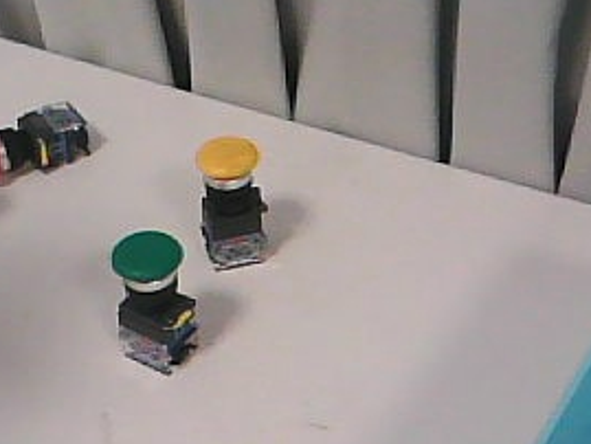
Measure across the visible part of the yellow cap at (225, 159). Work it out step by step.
Physical size ≈ 3.7 cm
Opposite edges: (196, 159), (258, 159)
Apparent size = 258 - 196 = 62 px
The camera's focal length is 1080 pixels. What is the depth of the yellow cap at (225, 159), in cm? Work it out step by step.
Depth = focal length · physical size / apparent size = 1080 · 3.7 / 62 = 64.5 cm
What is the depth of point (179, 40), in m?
0.849
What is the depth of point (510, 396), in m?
0.605
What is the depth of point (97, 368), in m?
0.627
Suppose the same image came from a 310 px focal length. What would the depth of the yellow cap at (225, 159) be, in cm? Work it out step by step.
Depth = focal length · physical size / apparent size = 310 · 3.7 / 62 = 18.5 cm
